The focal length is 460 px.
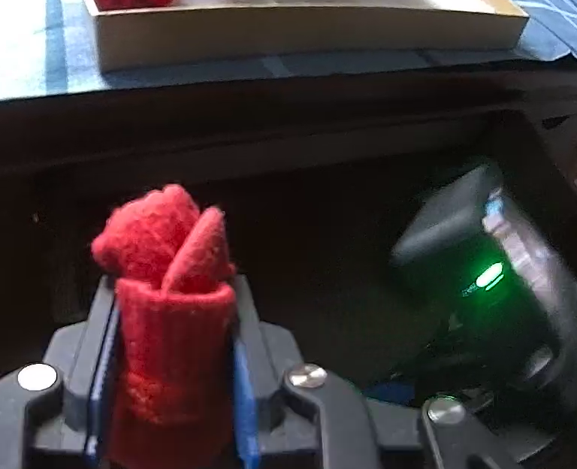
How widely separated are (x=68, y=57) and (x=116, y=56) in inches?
1.01

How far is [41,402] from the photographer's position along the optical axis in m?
0.066

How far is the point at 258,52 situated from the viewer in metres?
0.195

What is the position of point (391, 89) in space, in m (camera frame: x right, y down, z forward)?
(0.056, -0.072, 0.227)

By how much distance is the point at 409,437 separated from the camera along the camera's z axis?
73mm

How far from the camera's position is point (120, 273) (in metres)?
0.091

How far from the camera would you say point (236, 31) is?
0.180 metres

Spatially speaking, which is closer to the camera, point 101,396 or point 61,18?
point 101,396

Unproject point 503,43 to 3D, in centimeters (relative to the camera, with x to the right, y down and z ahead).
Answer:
(15.2, -11.8, 26.7)

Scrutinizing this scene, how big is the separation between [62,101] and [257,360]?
0.436 ft

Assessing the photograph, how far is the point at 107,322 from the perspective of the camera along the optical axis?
3.42 inches

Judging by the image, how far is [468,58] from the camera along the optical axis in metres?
0.248

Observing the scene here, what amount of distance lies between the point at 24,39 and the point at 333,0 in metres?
0.181

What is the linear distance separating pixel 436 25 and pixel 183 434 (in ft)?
0.758

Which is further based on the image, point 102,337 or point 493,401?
point 493,401

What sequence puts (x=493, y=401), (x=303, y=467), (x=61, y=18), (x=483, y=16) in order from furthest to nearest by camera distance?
(x=483, y=16), (x=61, y=18), (x=493, y=401), (x=303, y=467)

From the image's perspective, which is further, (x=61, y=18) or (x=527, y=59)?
(x=527, y=59)

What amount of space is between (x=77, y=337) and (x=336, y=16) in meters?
0.177

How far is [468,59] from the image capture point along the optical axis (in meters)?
0.247

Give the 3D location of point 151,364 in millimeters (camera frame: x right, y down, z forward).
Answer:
(-26, 26, 86)

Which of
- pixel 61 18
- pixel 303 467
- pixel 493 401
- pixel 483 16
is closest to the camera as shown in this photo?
pixel 303 467

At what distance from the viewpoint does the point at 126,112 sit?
173 millimetres

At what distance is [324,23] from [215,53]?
0.176ft
